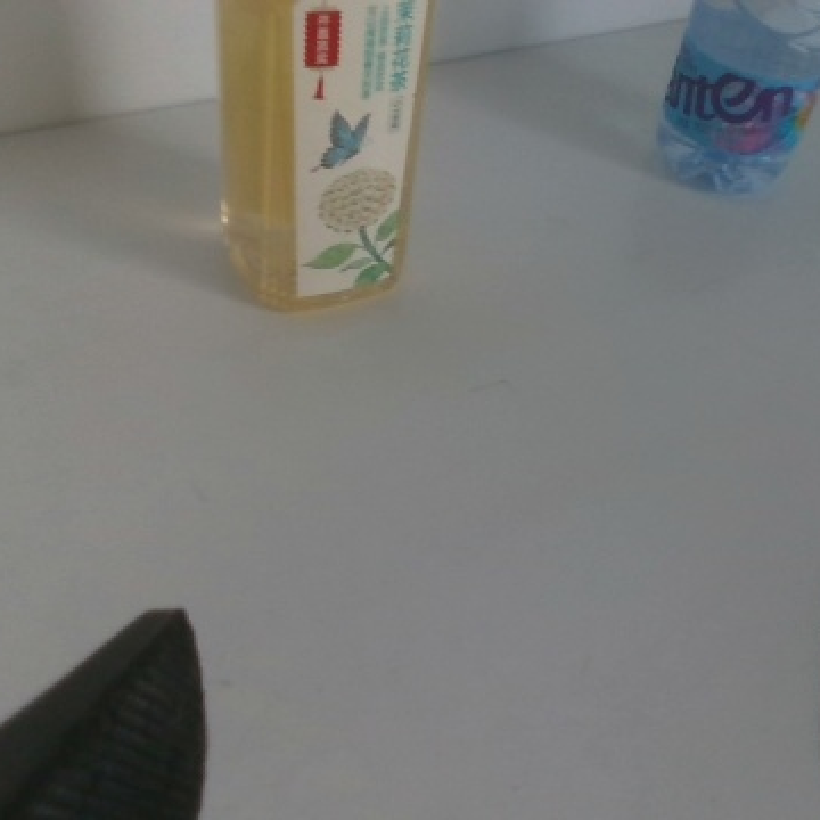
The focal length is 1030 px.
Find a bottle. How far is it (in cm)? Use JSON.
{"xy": [326, 64], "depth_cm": 31.1}
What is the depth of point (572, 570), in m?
0.32
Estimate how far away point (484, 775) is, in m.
0.27
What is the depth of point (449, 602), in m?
0.30
